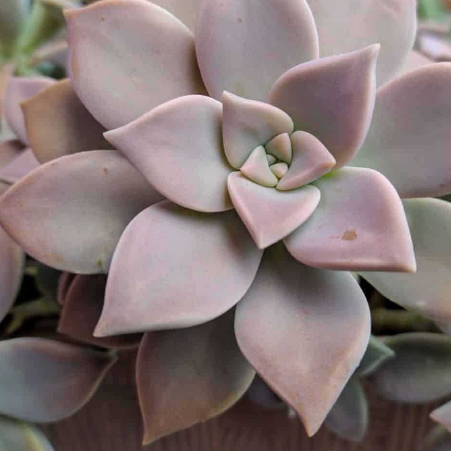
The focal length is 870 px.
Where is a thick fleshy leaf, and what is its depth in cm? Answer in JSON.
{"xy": [303, 331], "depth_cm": 17.3}
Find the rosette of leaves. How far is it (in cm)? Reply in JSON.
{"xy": [259, 175], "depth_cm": 18.3}
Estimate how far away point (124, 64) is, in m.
0.183
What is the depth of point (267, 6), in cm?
18.4
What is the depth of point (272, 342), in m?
0.171
